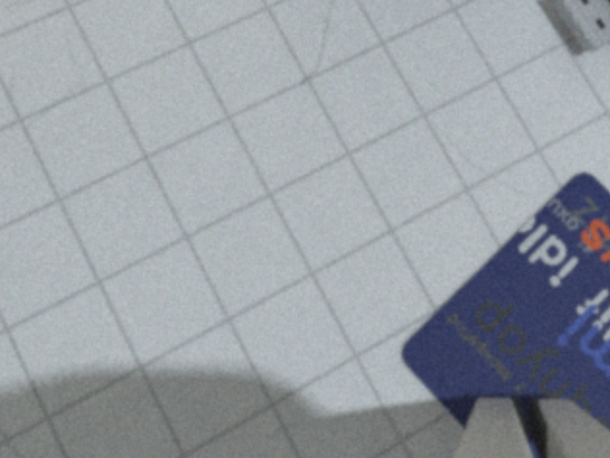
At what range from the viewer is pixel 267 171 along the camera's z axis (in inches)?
6.49

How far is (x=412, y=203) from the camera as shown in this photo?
16.4cm

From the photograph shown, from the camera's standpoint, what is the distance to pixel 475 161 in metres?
0.17

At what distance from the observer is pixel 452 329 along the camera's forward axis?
6.29 inches

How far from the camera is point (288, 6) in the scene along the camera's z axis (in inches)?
6.70

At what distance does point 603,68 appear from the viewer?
0.17 m

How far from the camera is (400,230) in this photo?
16.3 centimetres

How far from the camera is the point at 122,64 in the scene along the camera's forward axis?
168 mm

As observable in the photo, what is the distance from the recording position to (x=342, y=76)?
16.8 centimetres
